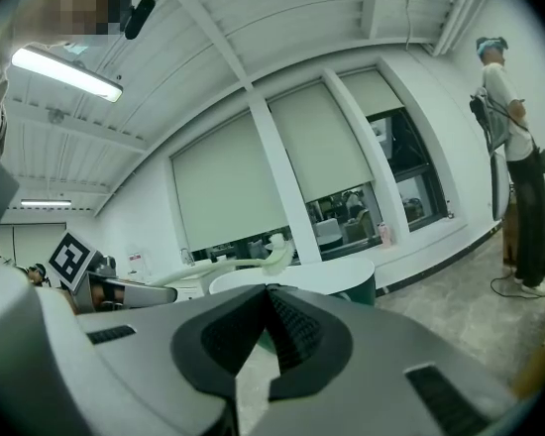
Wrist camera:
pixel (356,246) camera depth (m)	1.6
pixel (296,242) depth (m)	1.5
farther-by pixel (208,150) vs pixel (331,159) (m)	0.4
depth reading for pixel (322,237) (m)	1.8
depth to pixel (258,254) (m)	2.0
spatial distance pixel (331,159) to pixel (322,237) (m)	0.9
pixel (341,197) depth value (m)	1.7
